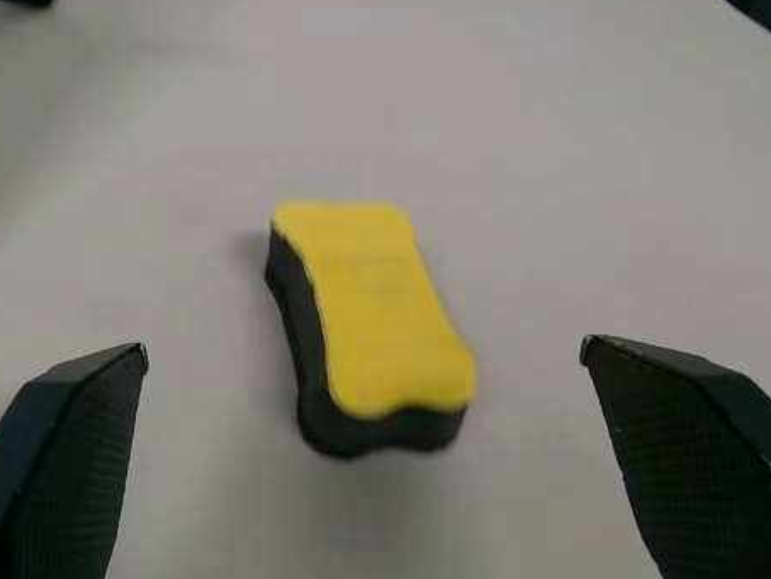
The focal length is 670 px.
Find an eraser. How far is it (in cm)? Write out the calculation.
Position in the image: (369, 323)
Opposite edges: (288, 343), (444, 307)
Size in the image = √((444 - 288)² + (343 - 307)²) = 160 px
Real size ≈ 3.7 cm
Depth = focal length × real size / size in the image = 670 × 3.7 / 160 = 15.5 cm
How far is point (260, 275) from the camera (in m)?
0.181
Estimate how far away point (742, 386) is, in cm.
7.4
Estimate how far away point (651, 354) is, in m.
0.087
